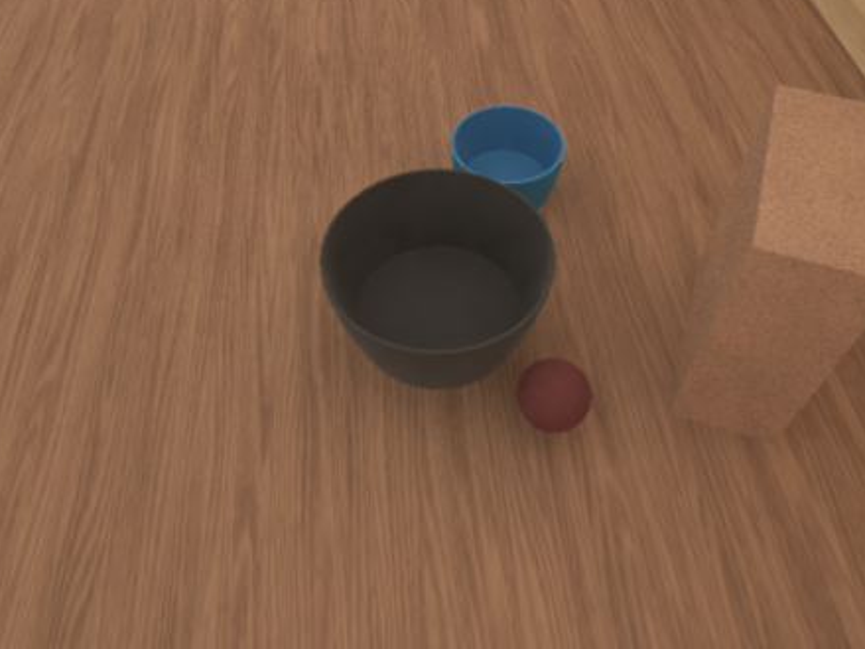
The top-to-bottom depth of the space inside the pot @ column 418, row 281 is 8.0 cm.
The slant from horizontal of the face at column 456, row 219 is 76°.
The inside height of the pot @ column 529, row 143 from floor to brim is 5.1 cm.
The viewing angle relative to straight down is 33°.
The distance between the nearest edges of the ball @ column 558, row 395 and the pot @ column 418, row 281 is 1.8 cm.
